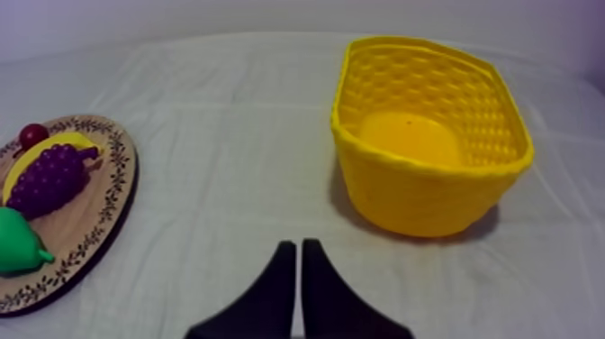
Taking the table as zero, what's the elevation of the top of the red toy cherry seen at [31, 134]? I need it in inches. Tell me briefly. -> Its top is 1.6 in up.
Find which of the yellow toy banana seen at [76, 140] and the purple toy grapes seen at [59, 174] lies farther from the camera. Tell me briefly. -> My answer is the yellow toy banana.
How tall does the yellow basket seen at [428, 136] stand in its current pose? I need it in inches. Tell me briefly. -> I'd say 4.1 in.
